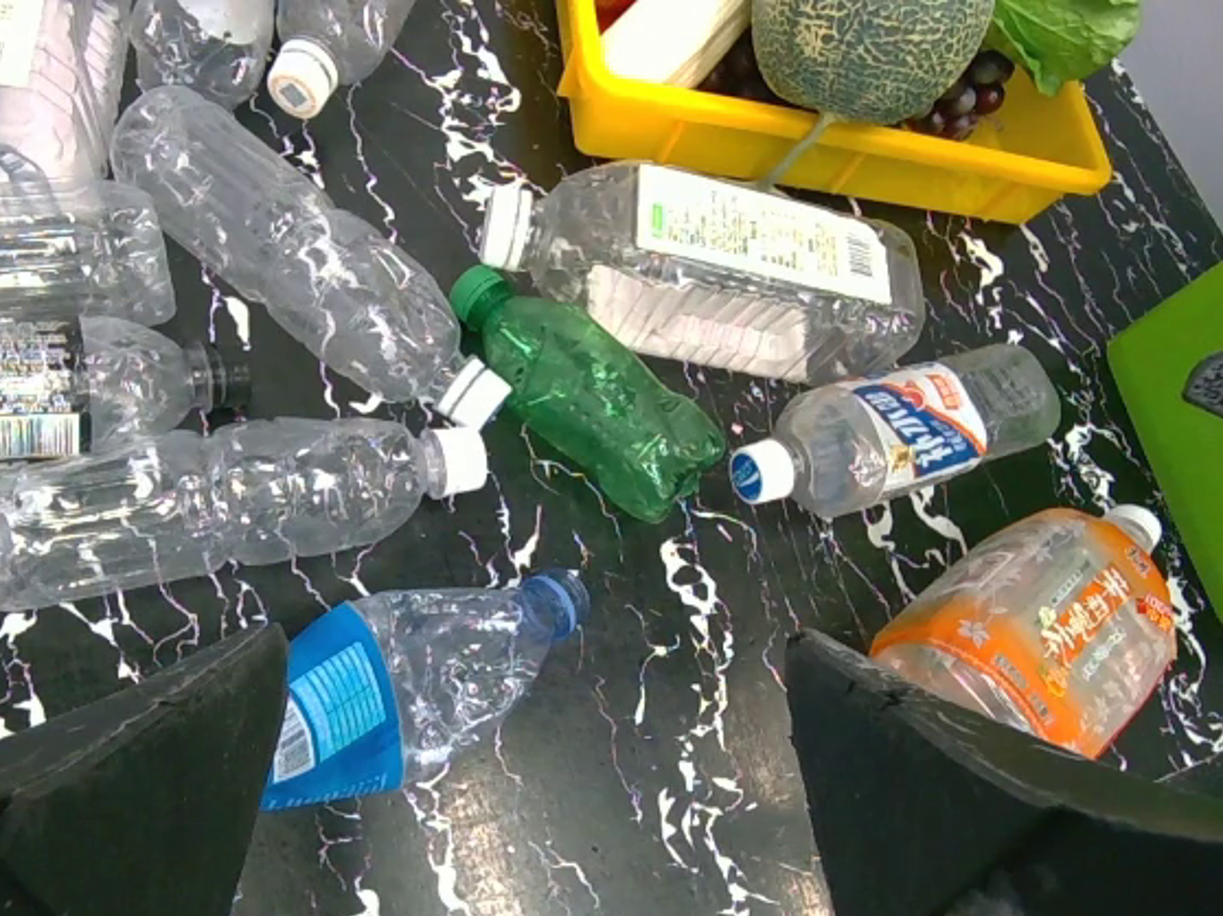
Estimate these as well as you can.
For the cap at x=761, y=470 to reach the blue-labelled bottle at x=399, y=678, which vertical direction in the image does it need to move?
down
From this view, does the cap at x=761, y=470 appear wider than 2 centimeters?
Yep
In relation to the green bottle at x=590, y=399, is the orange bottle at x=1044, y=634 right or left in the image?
right
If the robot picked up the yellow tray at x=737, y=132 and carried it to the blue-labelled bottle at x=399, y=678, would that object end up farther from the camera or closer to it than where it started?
closer
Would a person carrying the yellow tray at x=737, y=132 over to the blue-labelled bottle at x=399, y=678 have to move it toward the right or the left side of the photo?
left
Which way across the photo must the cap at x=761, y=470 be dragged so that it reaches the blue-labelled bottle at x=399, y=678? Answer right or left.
left
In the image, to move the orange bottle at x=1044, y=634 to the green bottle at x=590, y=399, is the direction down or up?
up
